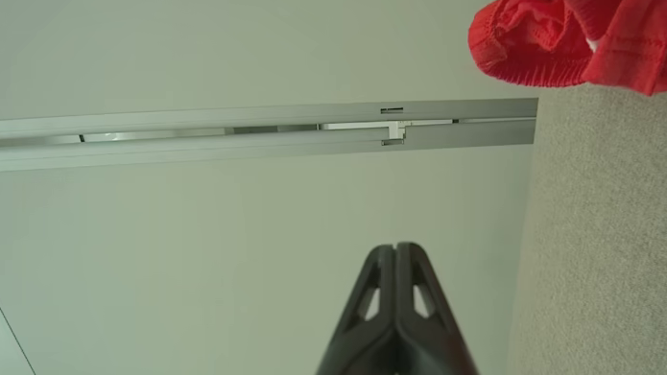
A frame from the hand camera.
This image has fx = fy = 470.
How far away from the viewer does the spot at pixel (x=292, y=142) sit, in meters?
0.706 m.
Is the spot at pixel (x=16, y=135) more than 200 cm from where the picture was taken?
No.
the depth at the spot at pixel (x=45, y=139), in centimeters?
72.1 cm.
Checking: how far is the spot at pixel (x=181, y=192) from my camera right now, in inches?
29.3 in.
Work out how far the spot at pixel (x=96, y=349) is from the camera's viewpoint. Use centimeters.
86.0 cm.
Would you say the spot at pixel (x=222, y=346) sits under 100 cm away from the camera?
Yes.
